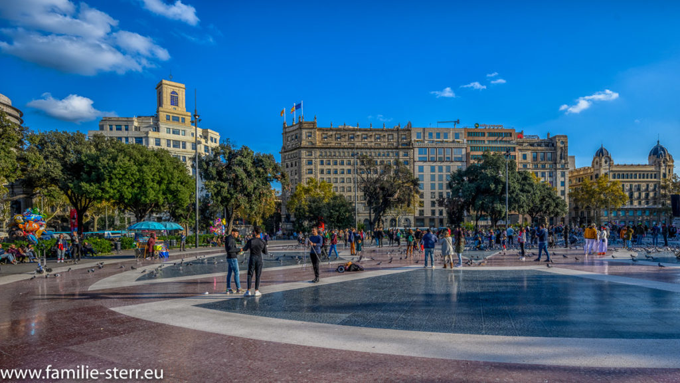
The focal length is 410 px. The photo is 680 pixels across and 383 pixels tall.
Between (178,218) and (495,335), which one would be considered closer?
(495,335)

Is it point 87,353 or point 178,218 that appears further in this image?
point 178,218

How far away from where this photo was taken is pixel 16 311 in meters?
9.34

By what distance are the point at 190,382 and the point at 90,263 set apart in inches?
793

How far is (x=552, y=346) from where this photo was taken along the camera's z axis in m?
6.21

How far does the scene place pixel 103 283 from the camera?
543 inches

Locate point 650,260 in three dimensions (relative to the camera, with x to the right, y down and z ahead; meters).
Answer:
(14.87, 3.29, 19.72)

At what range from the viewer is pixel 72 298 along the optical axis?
429 inches

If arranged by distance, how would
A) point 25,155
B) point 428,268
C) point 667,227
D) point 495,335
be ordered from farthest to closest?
point 667,227, point 25,155, point 428,268, point 495,335

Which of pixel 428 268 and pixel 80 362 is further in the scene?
pixel 428 268

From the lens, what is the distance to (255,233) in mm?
10172

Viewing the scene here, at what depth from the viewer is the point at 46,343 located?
6645 mm

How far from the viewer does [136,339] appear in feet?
22.4

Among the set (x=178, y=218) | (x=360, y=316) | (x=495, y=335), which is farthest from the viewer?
(x=178, y=218)

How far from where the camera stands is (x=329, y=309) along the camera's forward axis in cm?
902

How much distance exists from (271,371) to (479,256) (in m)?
20.4

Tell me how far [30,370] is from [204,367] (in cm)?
229

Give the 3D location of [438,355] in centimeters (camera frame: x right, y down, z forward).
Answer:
(139, 231, 581)

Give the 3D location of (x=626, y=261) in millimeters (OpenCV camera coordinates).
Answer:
(13462, 3291, 19344)

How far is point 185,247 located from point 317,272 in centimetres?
2699

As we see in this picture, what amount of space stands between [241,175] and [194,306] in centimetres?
3251

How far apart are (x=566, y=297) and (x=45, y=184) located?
4392 centimetres

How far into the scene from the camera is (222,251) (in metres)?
30.7
